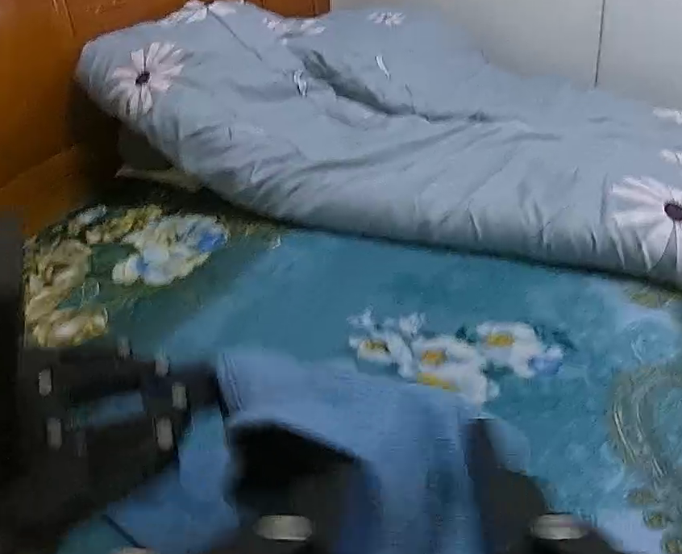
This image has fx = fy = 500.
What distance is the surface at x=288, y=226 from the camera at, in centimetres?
77.1 centimetres
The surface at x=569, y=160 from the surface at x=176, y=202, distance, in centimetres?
70.0 centimetres
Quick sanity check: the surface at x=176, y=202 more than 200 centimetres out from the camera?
No
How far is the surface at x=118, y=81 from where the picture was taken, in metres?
0.791 metres
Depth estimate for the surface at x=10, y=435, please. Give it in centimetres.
14.4 centimetres
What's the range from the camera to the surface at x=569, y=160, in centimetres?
72.2 centimetres
